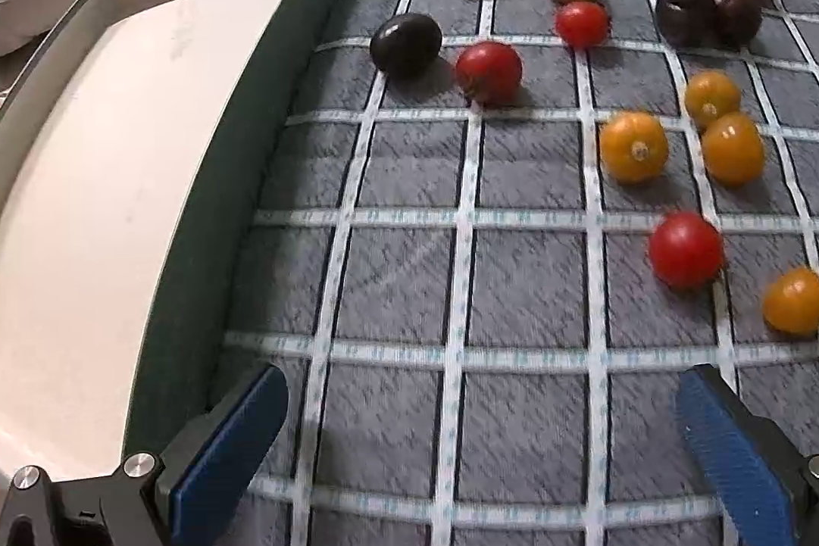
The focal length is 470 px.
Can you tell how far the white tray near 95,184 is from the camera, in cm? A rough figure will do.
16

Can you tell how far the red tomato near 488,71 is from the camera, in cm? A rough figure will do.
15

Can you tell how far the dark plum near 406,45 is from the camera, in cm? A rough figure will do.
16

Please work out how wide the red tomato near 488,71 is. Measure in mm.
24

